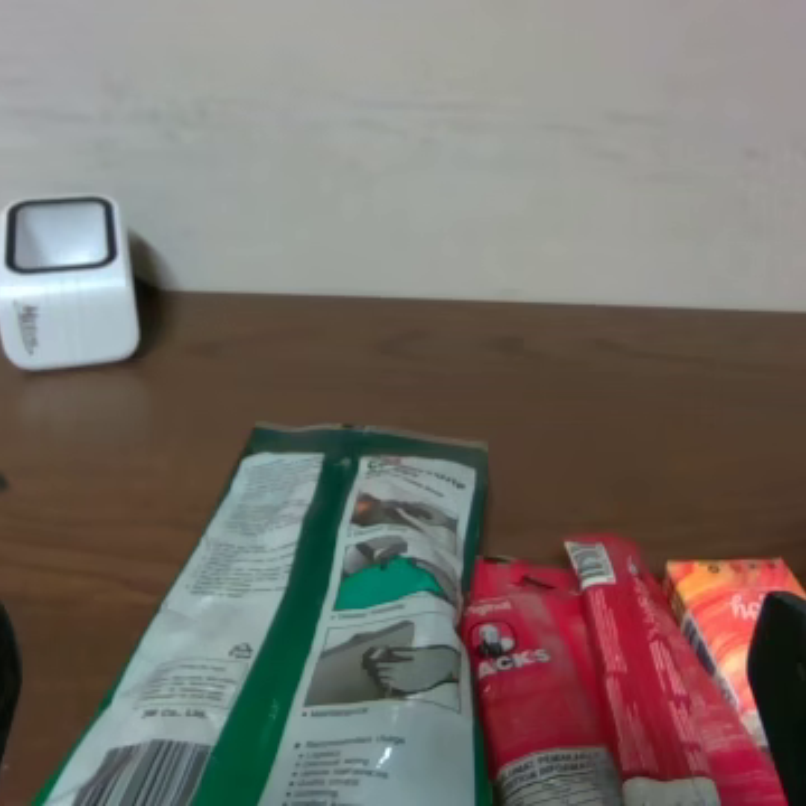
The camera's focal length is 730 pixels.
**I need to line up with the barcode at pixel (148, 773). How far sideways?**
To be in line with the barcode at pixel (148, 773), the fingertips should slide 2.6 inches left.

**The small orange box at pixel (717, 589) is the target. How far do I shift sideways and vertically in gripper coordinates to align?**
The in-plane displacement from the gripper axis to the small orange box at pixel (717, 589) amounts to 5.6 inches right and 4.9 inches down.

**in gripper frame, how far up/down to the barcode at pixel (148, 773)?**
The up/down move of the end effector in its own frame that lines it up with the barcode at pixel (148, 773) is 4.6 inches down.

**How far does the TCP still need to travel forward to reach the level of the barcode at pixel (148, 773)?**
Projected onto the approach axis, the distance from the fingertips to the barcode at pixel (148, 773) comes to 2.9 inches.

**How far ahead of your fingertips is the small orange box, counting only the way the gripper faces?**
Depth-wise, along the approach, the small orange box lies in front of the fingers by 6.7 inches.

